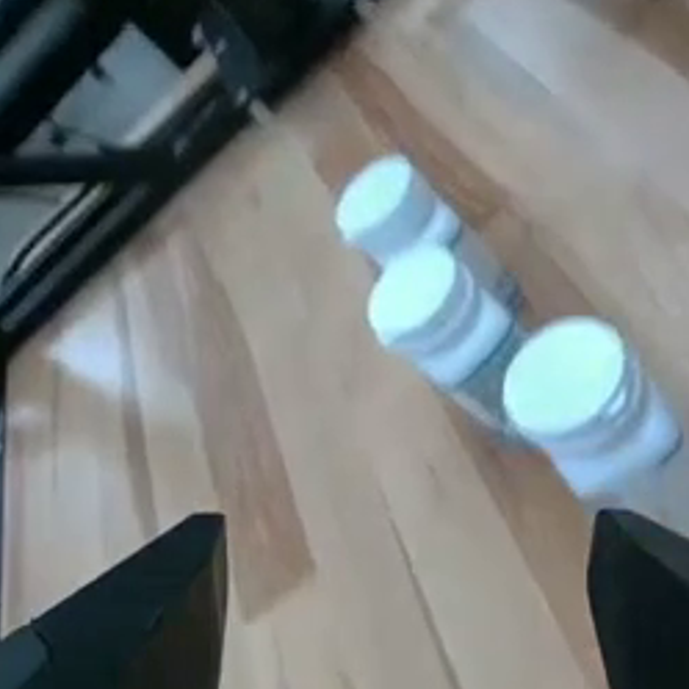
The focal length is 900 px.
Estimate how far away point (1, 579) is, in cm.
60.4
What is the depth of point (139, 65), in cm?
105.0
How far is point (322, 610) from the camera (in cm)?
40.0
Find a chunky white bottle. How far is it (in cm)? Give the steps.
Pixel: (585, 408)
Edge pixels: (568, 483), (667, 407)
Size in pixels = sqrt((667 - 568)^2 + (483 - 407)^2) = 125 px
Real size ≈ 3.7 cm
Distance = focal length * real size / size in pixels = 900 * 3.7 / 125 = 26.6 cm
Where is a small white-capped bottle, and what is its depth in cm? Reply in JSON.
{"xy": [394, 217], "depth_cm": 36.9}
